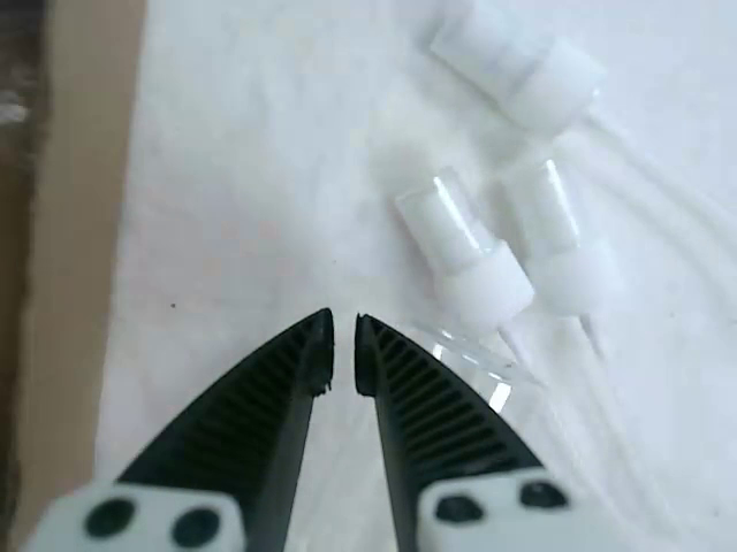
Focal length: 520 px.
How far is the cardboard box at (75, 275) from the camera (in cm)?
13.8
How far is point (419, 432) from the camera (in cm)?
9.5
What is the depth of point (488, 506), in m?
0.076
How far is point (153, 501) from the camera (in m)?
0.075
